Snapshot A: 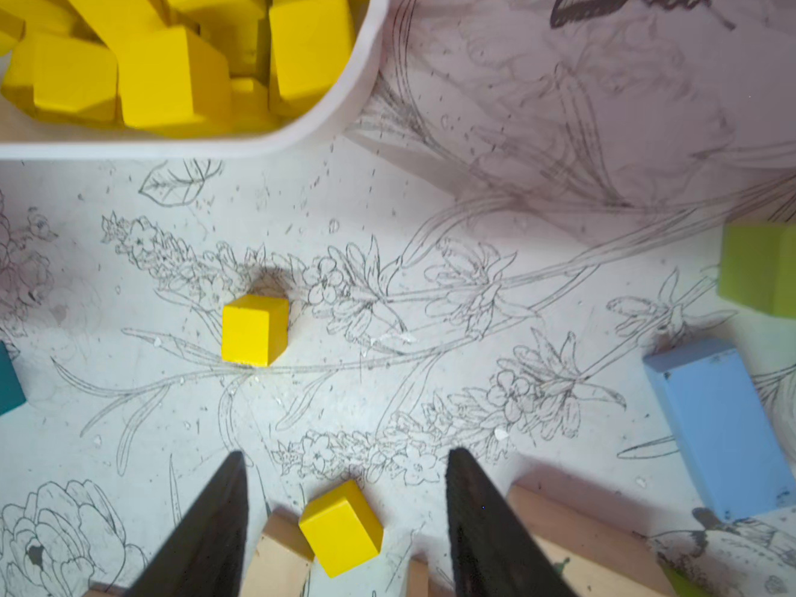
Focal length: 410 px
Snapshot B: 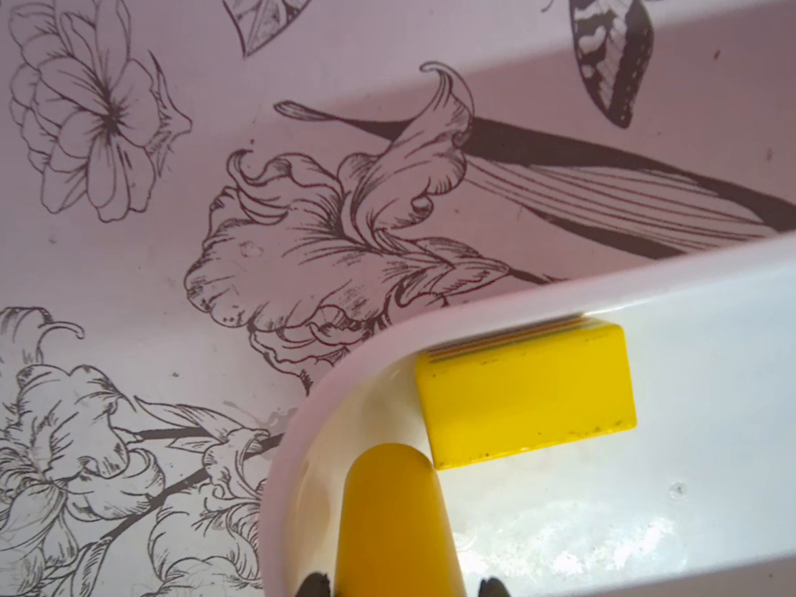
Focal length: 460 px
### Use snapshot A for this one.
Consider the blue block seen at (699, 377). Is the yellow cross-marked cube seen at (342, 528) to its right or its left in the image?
Left.

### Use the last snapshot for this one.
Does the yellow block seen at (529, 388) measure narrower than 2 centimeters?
No.

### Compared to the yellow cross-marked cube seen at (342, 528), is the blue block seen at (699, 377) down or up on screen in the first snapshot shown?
Up.

